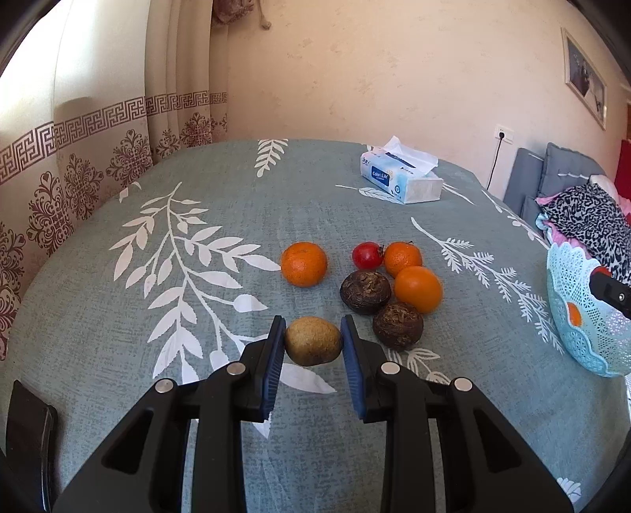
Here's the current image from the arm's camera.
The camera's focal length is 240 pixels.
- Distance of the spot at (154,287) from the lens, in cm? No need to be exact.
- 19 centimetres.
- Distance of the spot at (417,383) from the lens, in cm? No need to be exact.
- 7 centimetres.
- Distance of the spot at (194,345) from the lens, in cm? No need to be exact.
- 15 centimetres.
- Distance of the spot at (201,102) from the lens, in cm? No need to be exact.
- 58 centimetres.
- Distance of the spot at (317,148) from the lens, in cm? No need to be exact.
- 47 centimetres.
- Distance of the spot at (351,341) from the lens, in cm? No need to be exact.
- 10 centimetres.
